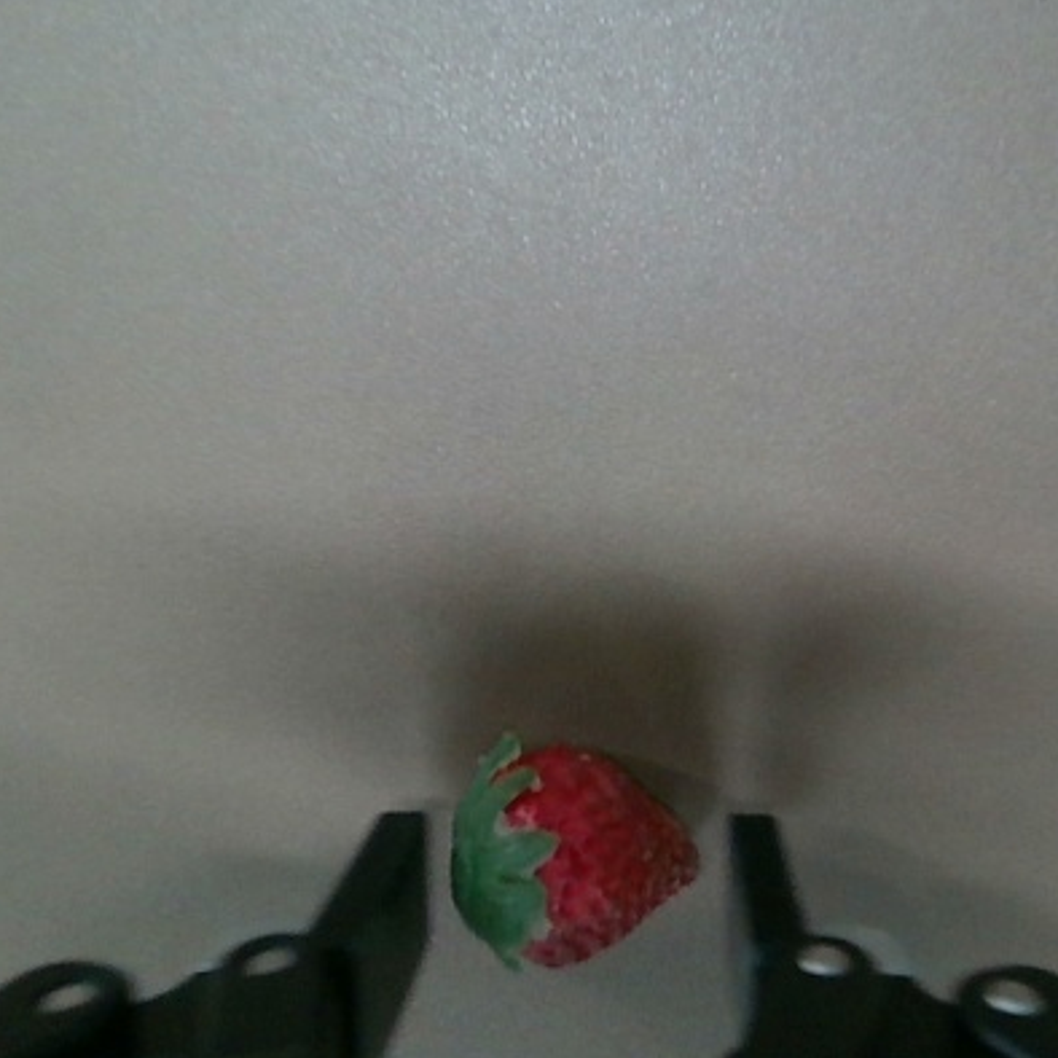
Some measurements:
Find the true width of the strawberry at pixel (567, 849). Report lengths in metres.
0.030

How far away does the strawberry at pixel (567, 849) sit from the point where this was shot in metres?
0.140

